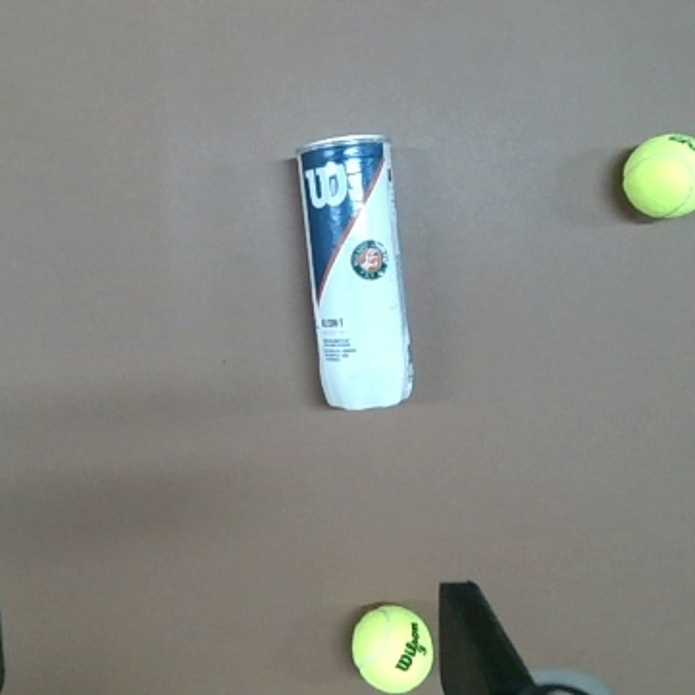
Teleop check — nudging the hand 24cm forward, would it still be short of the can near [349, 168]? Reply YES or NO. YES
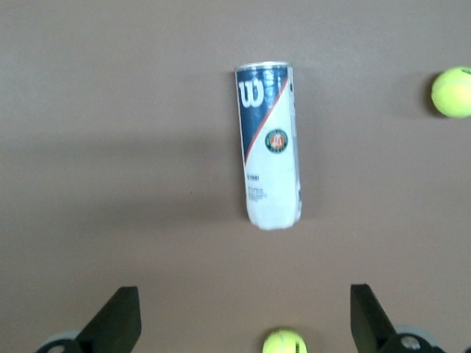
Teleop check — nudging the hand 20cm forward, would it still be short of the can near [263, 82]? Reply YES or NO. YES
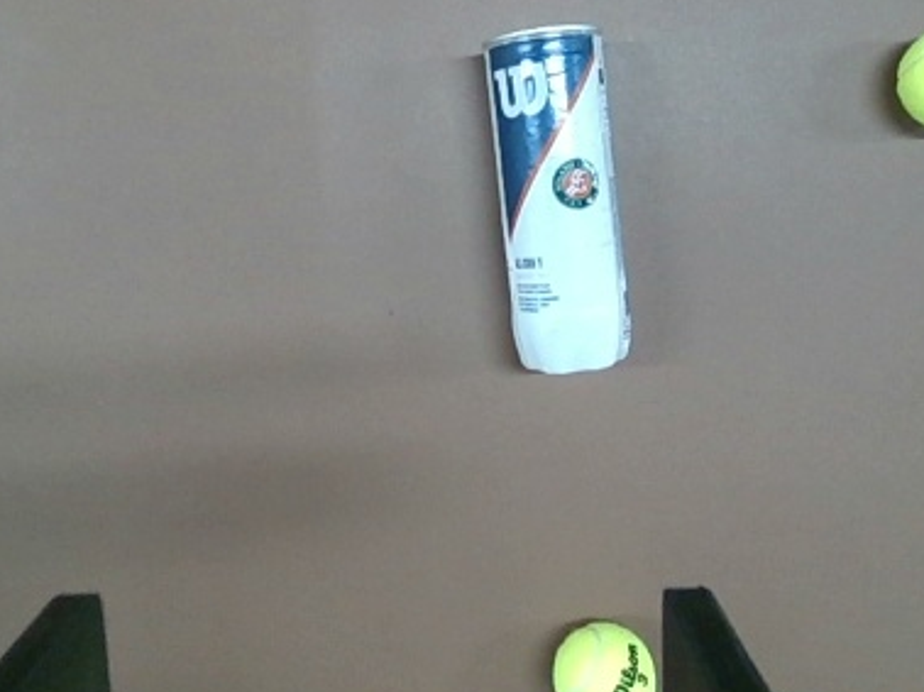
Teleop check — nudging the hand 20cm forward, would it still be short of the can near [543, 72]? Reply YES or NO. YES
